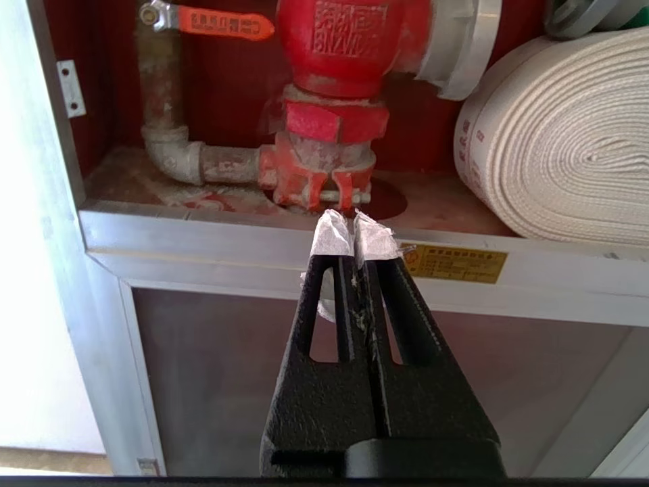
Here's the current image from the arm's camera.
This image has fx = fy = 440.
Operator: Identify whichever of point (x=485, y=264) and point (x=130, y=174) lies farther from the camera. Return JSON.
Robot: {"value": "point (x=130, y=174)"}
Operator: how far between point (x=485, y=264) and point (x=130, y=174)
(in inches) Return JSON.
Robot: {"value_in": 14.0}
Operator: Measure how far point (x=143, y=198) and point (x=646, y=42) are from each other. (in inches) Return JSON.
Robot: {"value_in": 16.9}
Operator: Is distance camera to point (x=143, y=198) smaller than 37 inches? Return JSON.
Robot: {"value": true}
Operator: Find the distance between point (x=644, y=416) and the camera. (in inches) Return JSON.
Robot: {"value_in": 20.1}
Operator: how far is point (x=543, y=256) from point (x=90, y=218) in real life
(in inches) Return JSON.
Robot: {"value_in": 15.1}
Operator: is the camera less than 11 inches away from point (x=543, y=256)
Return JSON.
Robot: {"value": false}
